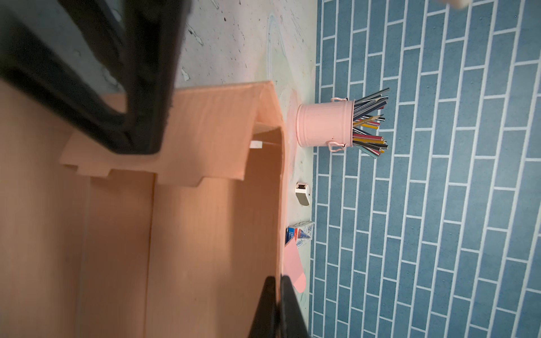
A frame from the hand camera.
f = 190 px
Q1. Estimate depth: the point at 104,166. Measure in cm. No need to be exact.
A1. 8

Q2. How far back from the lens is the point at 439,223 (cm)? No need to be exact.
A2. 50

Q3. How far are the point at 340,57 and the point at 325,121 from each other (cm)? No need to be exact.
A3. 28

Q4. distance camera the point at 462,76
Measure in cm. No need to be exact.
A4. 45

